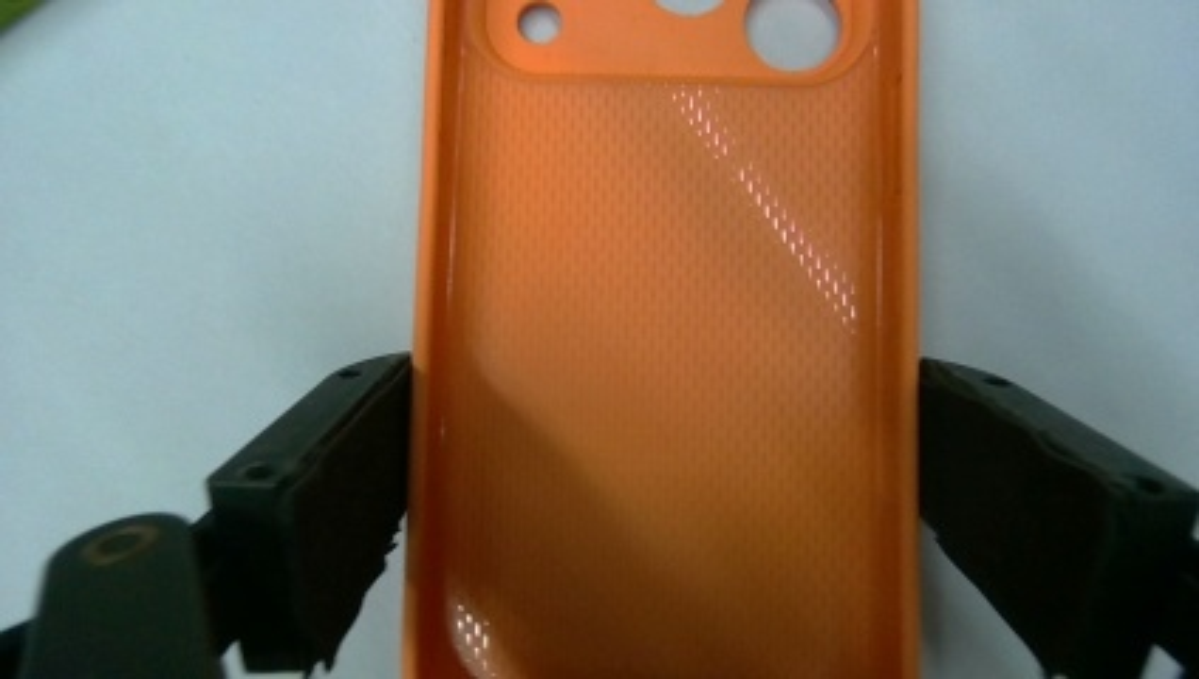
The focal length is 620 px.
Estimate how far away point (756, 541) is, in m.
0.084
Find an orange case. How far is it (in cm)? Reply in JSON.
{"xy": [663, 516], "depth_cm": 8.4}
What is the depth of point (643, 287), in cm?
8.9
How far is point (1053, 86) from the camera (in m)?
0.102
